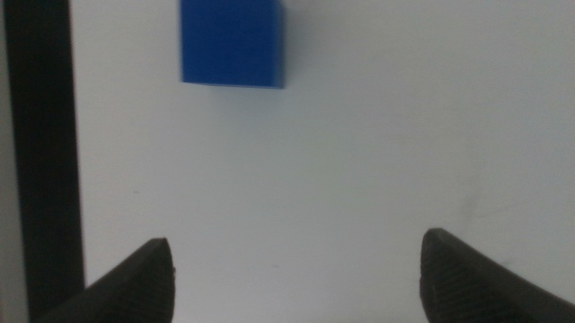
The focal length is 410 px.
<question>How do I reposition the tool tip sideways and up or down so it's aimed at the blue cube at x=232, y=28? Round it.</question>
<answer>0.03 meters to the left, 0.06 meters up</answer>
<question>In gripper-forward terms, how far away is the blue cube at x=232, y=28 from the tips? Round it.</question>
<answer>0.12 meters</answer>
